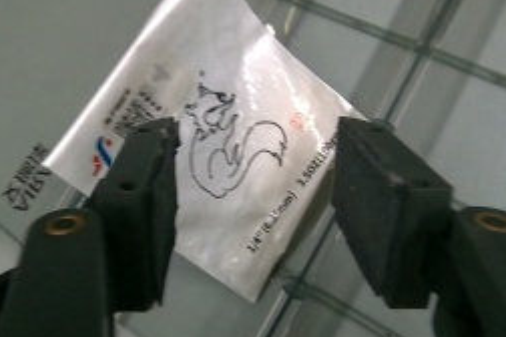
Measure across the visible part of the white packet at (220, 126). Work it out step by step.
Actual size ≈ 7.5 cm
Edge pixels: (124, 56), (312, 193)
Apparent size = √((312 − 124)² + (193 − 56)²) = 233 px
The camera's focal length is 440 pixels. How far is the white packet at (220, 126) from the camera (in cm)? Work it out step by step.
Depth = focal length × actual size ÷ apparent size = 440 × 7.5 ÷ 233 = 14.2 cm
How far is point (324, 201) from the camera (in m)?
0.15
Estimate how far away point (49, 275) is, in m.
0.06
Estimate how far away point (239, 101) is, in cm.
14.2
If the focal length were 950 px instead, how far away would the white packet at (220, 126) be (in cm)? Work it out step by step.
Depth = focal length × actual size ÷ apparent size = 950 × 7.5 ÷ 233 = 30.6 cm
